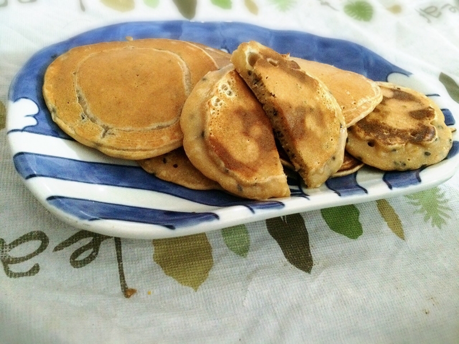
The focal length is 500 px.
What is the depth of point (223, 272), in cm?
29.7
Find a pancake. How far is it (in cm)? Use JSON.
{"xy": [125, 94], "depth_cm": 31.0}
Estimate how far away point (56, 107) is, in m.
0.306
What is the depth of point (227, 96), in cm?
30.7
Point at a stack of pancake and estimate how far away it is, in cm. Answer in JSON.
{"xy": [238, 116], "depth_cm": 30.6}
